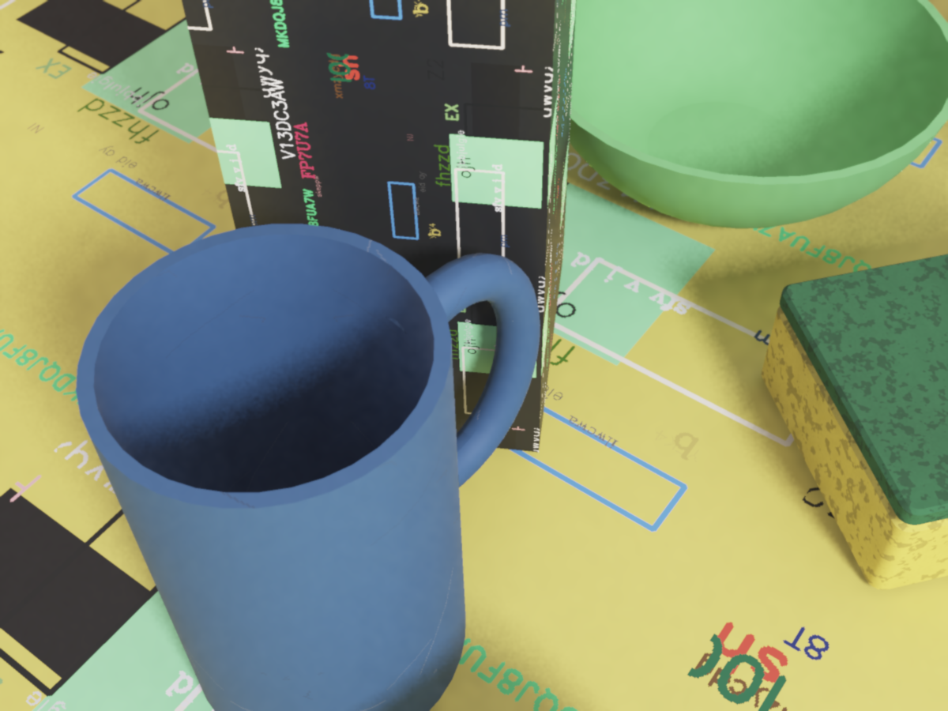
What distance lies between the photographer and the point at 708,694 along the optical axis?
10.70 inches

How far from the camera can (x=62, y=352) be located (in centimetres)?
34.3

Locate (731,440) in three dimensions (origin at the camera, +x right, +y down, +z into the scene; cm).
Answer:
(6.9, 2.3, 31.8)

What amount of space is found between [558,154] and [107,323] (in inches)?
4.40

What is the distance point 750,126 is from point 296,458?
0.669 ft

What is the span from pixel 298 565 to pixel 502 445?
0.396ft

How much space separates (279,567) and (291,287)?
0.204 feet

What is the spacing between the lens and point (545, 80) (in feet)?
0.74

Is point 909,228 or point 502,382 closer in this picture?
point 502,382

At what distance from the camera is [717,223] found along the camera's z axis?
1.130 feet

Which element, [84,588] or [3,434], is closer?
[84,588]

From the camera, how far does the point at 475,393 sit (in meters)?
0.30

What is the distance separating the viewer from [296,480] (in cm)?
28.9

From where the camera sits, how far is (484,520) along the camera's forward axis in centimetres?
30.4

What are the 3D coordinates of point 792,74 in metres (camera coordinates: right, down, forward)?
(0.109, -0.096, 0.405)

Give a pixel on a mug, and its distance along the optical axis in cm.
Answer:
(291, 407), 26.7 cm

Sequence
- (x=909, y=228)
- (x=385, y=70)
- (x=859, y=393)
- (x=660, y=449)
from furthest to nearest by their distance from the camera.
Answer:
(x=909, y=228) → (x=660, y=449) → (x=859, y=393) → (x=385, y=70)

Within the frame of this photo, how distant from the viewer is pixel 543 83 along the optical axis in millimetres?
226
